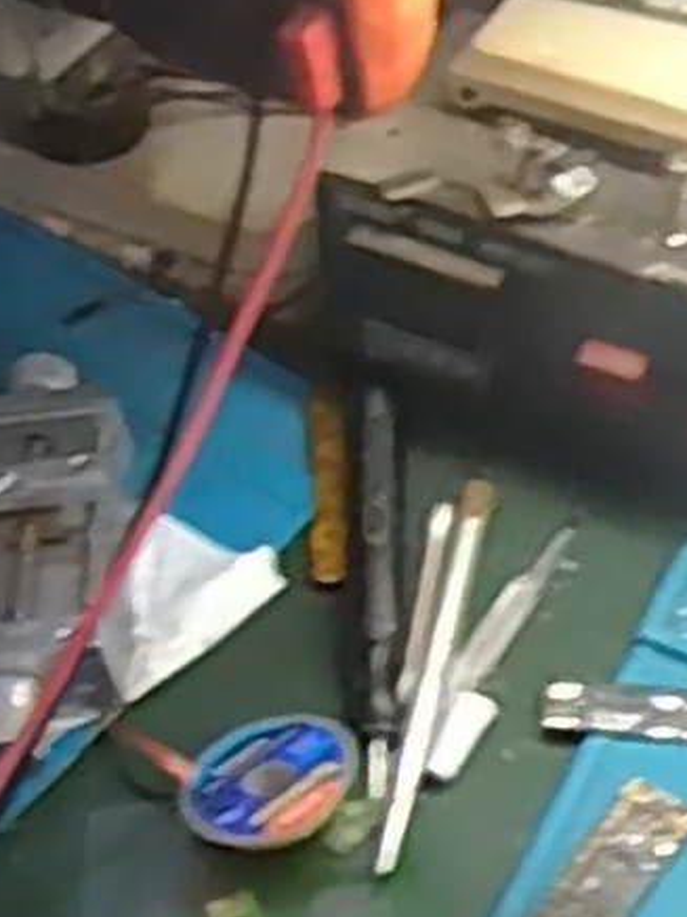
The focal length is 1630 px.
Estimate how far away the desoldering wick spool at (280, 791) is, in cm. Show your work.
Edge pixels: (182, 781), (356, 781)
True span: about 4.5 cm
Span in the image = 356 - 182 = 174 px
Distance from the camera = focal length * true span / span in the image = 1630 * 4.5 / 174 = 42.2 cm
